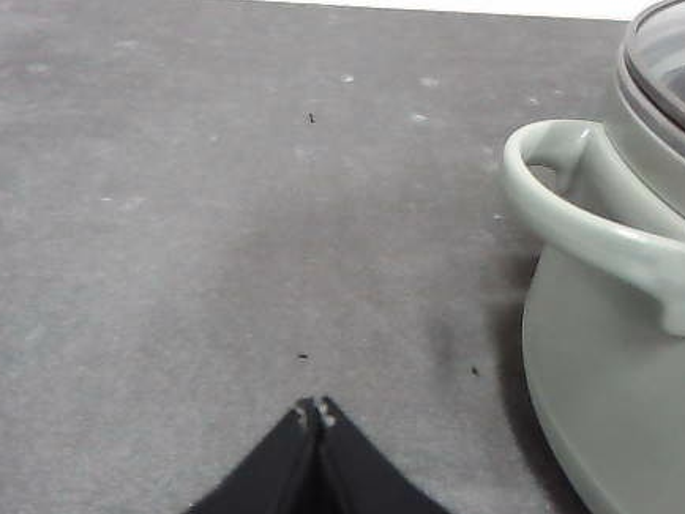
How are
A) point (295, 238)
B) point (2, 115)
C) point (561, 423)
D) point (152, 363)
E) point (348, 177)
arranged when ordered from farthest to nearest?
point (2, 115) → point (348, 177) → point (295, 238) → point (152, 363) → point (561, 423)

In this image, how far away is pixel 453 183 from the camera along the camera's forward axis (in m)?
0.440

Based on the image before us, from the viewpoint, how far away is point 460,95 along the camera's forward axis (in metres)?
0.558

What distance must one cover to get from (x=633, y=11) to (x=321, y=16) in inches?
12.83

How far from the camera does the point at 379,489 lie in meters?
0.093

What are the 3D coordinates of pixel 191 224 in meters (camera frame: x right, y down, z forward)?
(-0.081, -0.017, 0.381)

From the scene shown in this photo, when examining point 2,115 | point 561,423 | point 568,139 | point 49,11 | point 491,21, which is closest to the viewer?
point 568,139

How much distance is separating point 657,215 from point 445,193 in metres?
0.248

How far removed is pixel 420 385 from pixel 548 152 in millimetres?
118

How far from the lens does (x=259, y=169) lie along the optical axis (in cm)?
43.7

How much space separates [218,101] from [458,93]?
0.605 feet

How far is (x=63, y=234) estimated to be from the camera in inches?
14.35

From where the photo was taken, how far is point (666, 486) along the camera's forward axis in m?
0.194

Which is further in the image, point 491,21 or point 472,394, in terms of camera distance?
point 491,21

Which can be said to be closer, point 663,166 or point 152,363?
point 663,166

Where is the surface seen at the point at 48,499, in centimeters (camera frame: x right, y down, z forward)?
(-9.9, 8.1, 23.5)

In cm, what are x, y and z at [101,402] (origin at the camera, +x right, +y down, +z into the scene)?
(-9.3, 5.6, 27.2)

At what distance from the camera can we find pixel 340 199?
41.5cm

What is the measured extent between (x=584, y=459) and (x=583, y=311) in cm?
4.6

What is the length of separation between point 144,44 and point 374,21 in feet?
0.739

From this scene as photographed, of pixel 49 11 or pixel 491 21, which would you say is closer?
pixel 49 11

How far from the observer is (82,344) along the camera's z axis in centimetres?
29.8

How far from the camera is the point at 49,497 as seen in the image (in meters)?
0.236
